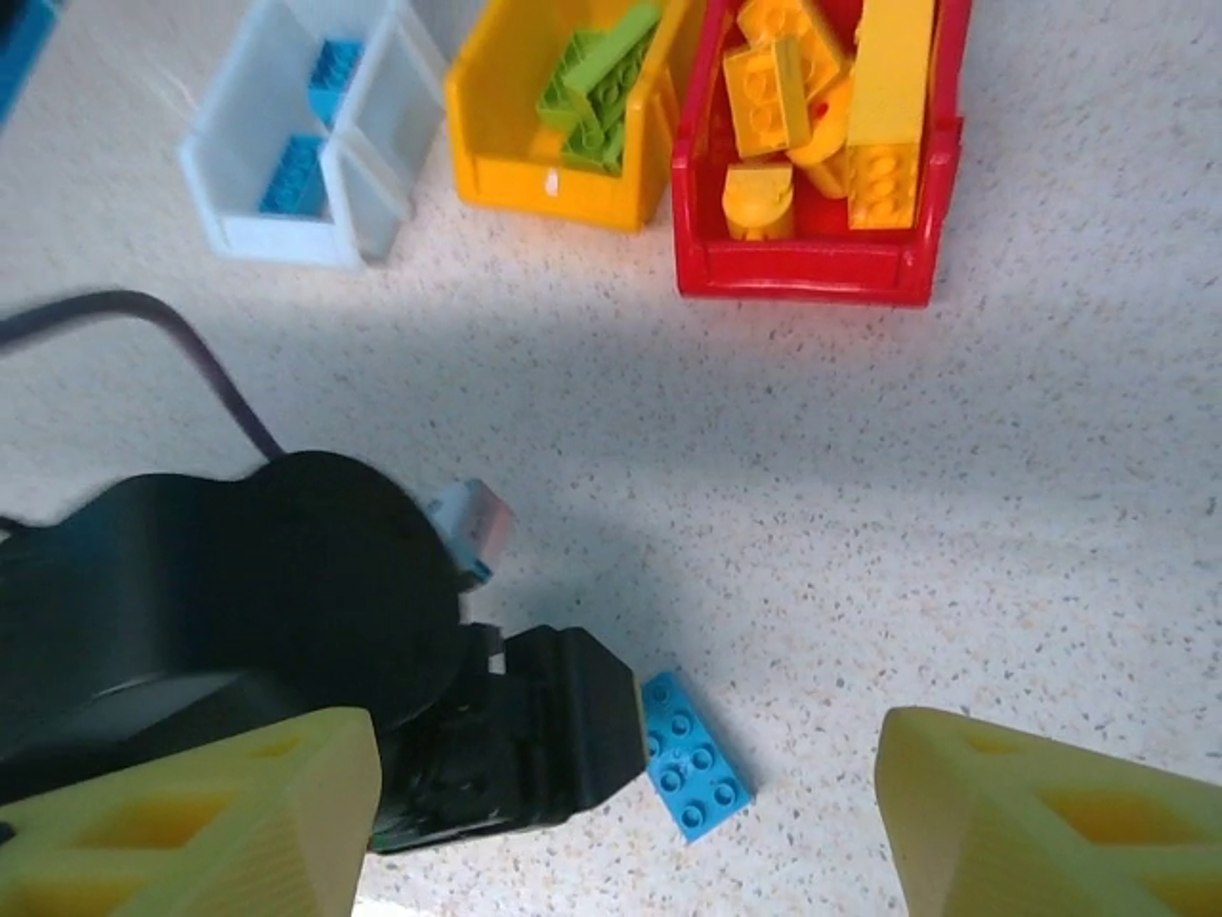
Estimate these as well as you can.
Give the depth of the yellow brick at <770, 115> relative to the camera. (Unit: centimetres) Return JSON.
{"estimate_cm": 36.8}

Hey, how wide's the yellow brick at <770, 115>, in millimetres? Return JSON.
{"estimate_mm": 35}

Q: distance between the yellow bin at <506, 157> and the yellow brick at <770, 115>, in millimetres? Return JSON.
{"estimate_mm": 148}

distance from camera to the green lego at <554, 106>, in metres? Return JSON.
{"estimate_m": 0.457}

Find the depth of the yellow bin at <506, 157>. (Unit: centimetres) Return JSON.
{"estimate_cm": 42.1}

